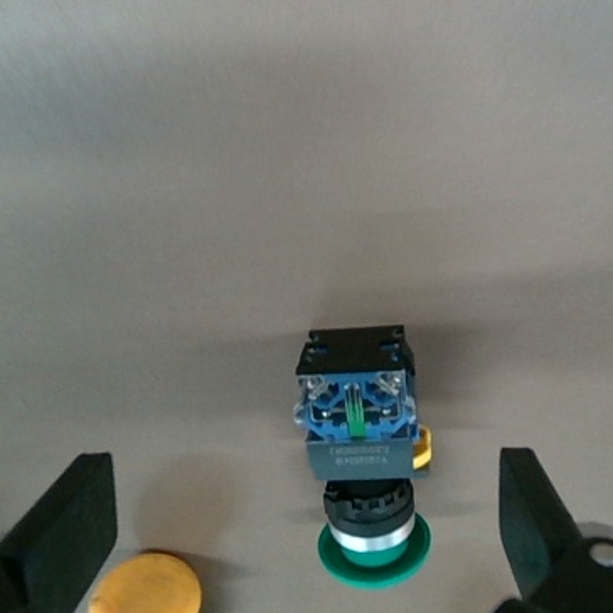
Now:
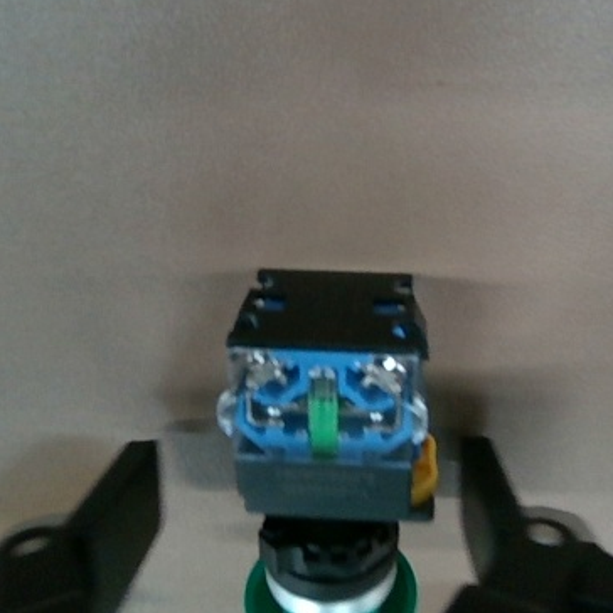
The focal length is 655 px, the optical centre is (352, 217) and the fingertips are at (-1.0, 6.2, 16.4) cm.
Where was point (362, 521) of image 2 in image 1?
[385, 480]
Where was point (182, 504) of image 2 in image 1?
[274, 498]
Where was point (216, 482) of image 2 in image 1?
[297, 478]
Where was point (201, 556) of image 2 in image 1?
[288, 538]
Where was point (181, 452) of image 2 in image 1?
[270, 457]
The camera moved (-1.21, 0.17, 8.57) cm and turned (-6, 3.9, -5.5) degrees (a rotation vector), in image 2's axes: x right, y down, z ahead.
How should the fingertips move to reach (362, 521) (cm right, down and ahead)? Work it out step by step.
Same point in image 1: (385, 480)
Lens distortion: small
Corrected for the turn = (385, 480) rotated by (6, -3.9, 5.5) degrees = (319, 403)
Parallax in y = 403 - 521 = -118 px
Pixels from centre = 403 - 217 = 186 px
Depth = (focal length * move down - pixels from centre * move ahead) / parallax = (655 * 0.17 - 186 * 8.57) / (-118) = (111.35 - 1594.02) / (-118) = -1482.67 / (-118) = 12.6 cm
Right of the camera = (x - centre x) * depth / focal length = (362 - 352) * 12.6 / 655 = 0.2 cm
Down from the camera = (y - centre y) * depth / focal length = (521 - 217) * 12.6 / 655 = 5.8 cm
Offset = (right, down, depth) - fingertips = (0.2, 5.8, 12.6) - (-1.0, 6.2, 16.4) = (1.2, -0.4, -3.8) cm
Between the fingers? maybe
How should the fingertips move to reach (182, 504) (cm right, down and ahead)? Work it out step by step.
Same point in image 1: (274, 498)
Lens distortion: small
Corrected for the turn = (274, 498) rotated by (6, -3.9, 5.5) degrees = (209, 412)
Parallax in y = 412 - 504 = -92 px
Pixels from centre = 412 - 217 = 195 px
Depth = (focal length * move down - pixels from centre * move ahead) / parallax = (655 * 0.17 - 195 * 8.57) / (-92) = (111.35 - 1671.15) / (-92) = -1559.8 / (-92) = 17.0 cm
Right of the camera = (x - centre x) * depth / focal length = (182 - 352) * 17.0 / 655 = -4.4 cm
Down from the camera = (y - centre y) * depth / focal length = (504 - 217) * 17.0 / 655 = 7.4 cm
Offset = (right, down, depth) - fingertips = (-4.4, 7.4, 17.0) - (-1.0, 6.2, 16.4) = (-3.4, 1.2, 0.6) cm
Between the fingers? maybe
